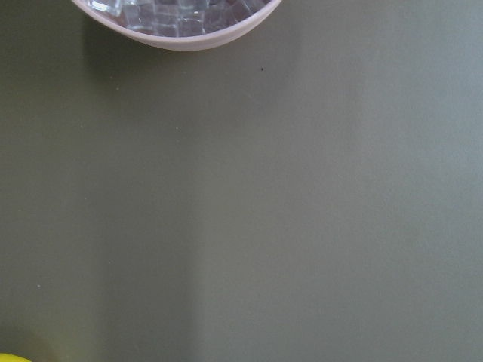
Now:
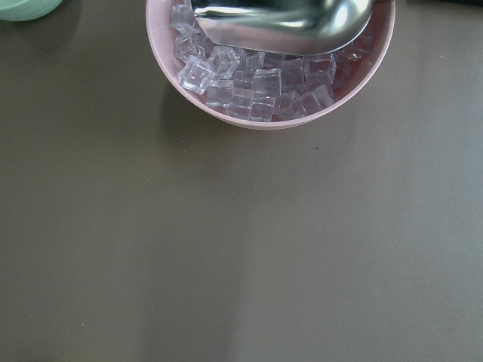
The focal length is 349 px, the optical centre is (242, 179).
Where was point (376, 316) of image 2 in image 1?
[337, 236]
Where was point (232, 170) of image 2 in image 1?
[172, 104]
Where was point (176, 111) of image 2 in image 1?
[101, 43]
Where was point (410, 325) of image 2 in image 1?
[371, 241]
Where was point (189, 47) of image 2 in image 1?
out of view
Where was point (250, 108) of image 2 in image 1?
[176, 26]
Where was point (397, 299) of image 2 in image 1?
[356, 217]
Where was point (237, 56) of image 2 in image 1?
out of view
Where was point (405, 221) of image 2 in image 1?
[360, 137]
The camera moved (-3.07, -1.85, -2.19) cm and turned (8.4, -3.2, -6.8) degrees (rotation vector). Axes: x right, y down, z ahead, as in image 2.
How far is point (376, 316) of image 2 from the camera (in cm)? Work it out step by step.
Match in image 1: (337, 236)
Lens distortion: small
Without the rotation = (337, 236) rotated by (-8.4, 3.2, 6.8) degrees = (351, 304)
Parallax in x = 351 − 376 = -25 px
Pixels from centre = 351 − 242 = 109 px
Depth = (focal length × move right − pixels from centre × move ahead) / parallax = (349 × (-3.07) − 109 × (-2.19)) / (-25) = (-1071.43 − (-238.71)) / (-25) = -832.72 / (-25) = 33.3 cm
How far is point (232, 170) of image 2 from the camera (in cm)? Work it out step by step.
Match in image 1: (172, 104)
Lens distortion: small
Without the rotation = (172, 104) rotated by (-8.4, 3.2, 6.8) degrees = (199, 150)
Parallax in x = 199 − 232 = -33 px
Pixels from centre = 199 − 242 = -43 px
Depth = (focal length × move right − pixels from centre × move ahead) / parallax = (349 × (-3.07) − (-43) × (-2.19)) / (-33) = (-1071.43 − 94.17) / (-33) = -1165.6 / (-33) = 35.3 cm
